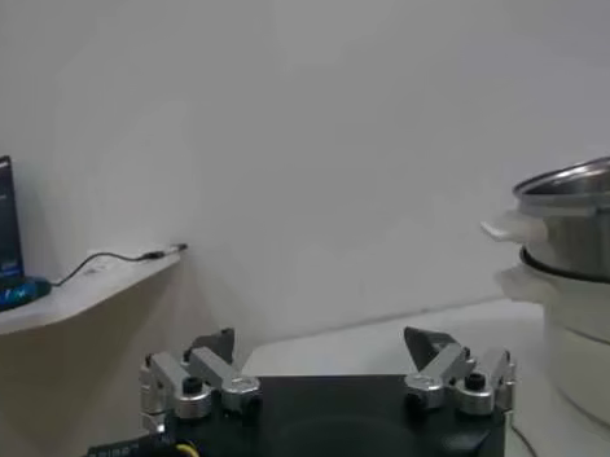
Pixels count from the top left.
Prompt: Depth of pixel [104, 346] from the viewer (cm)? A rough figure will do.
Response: 84 centimeters

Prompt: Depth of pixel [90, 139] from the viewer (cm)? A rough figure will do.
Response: 79 centimeters

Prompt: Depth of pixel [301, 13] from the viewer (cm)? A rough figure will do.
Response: 73 centimeters

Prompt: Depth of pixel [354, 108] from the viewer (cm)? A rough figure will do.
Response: 74 centimeters

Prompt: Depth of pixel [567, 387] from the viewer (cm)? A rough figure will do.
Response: 41 centimeters

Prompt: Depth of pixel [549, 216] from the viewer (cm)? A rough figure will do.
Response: 38 centimeters

